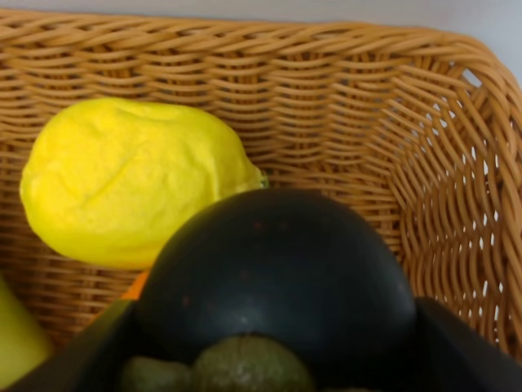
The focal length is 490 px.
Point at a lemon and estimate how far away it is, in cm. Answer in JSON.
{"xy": [118, 171], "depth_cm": 15.7}
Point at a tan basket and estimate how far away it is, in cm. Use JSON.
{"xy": [395, 122], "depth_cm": 20.1}
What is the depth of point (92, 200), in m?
0.158
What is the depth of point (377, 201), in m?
0.218
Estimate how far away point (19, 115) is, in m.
0.206
